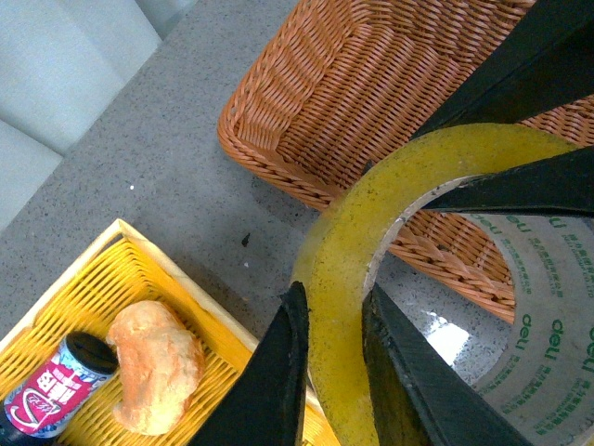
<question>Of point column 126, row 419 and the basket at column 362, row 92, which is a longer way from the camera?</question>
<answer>The basket at column 362, row 92</answer>
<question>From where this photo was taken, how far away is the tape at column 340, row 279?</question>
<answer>Approximately 91 millimetres</answer>
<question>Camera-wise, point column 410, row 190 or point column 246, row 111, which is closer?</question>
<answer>Point column 410, row 190</answer>
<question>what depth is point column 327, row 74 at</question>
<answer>Approximately 355 millimetres</answer>
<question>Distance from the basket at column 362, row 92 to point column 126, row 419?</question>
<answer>Approximately 332 millimetres</answer>
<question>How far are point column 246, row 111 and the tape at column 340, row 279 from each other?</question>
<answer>Approximately 246 millimetres</answer>
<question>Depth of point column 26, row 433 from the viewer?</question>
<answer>Approximately 259 millimetres</answer>
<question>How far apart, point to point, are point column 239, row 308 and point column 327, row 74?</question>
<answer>Approximately 233 millimetres</answer>
